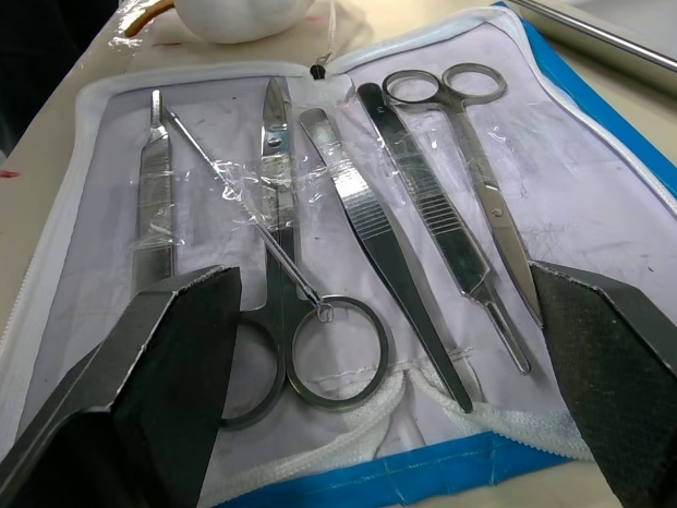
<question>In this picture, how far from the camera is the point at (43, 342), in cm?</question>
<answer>9.9</answer>
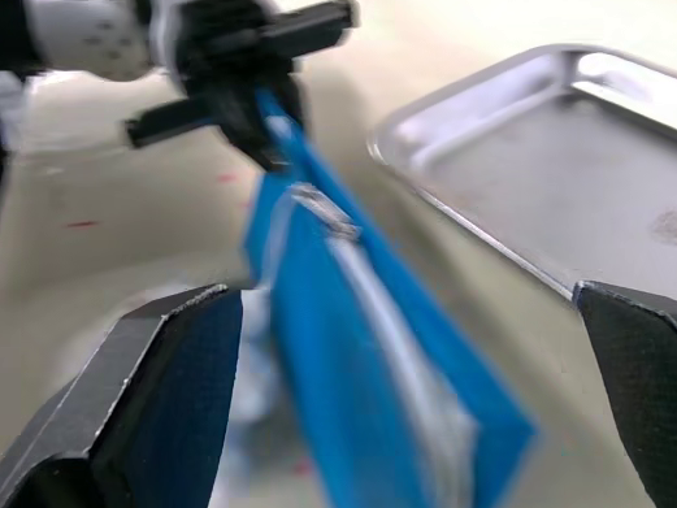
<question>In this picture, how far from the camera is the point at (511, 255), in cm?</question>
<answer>23.9</answer>
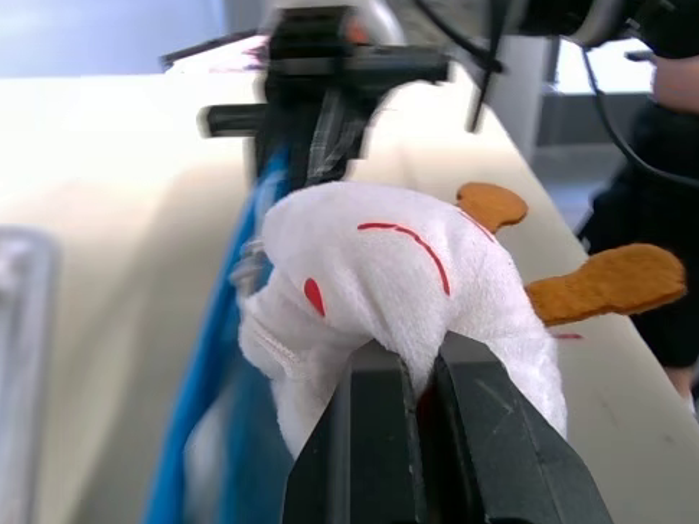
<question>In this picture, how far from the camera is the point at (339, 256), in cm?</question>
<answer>9.3</answer>
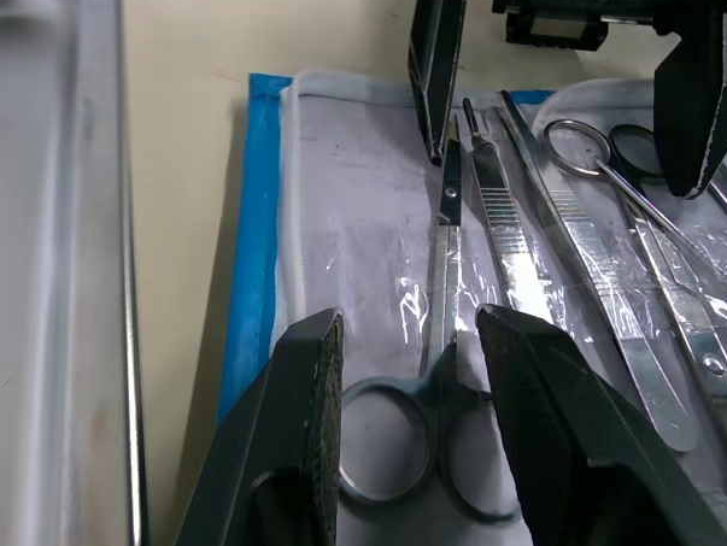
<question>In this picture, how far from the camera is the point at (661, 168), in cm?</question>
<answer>14.7</answer>
